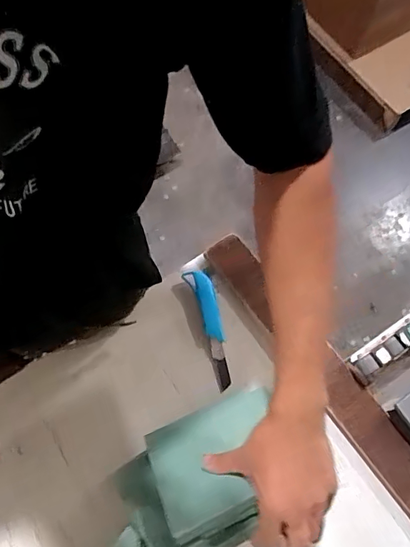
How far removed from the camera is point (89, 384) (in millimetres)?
700

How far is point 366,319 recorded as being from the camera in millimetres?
1742

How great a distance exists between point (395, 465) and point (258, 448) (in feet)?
1.00

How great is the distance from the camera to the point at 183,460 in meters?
0.54

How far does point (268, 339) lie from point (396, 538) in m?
0.33

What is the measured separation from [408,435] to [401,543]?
0.15 m

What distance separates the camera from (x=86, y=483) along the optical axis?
25.15 inches

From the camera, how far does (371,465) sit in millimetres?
651

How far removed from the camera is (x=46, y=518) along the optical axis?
62.2 cm

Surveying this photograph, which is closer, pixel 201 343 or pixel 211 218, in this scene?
pixel 201 343

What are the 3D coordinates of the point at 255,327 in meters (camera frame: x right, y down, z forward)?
(0.082, 0.089, 0.723)

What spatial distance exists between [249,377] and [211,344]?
0.08 meters

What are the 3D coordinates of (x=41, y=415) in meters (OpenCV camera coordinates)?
(-0.250, 0.218, 0.679)

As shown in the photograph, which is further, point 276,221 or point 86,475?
point 86,475

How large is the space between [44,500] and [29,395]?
154mm

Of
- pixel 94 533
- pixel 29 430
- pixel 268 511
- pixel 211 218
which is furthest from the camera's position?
pixel 211 218

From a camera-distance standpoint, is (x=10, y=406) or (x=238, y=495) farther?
(x=10, y=406)

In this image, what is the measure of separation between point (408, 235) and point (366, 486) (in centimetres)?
137.9

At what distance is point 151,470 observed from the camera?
22.00 inches

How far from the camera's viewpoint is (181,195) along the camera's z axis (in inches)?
73.13

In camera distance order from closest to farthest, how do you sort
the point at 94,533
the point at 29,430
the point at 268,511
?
the point at 268,511
the point at 94,533
the point at 29,430

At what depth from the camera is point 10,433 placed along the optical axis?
2.184 ft

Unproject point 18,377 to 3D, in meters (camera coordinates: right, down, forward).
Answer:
(-0.291, 0.163, 0.696)
